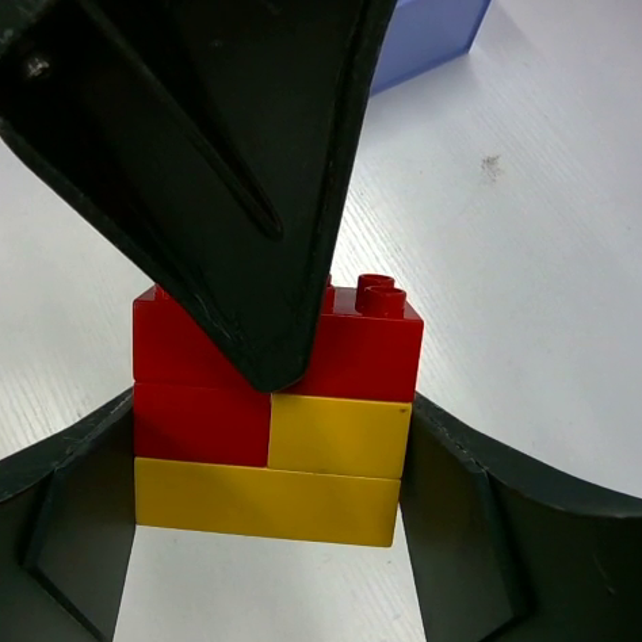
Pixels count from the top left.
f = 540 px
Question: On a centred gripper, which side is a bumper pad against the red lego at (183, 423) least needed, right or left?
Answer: right

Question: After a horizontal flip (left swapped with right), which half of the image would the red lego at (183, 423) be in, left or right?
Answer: right

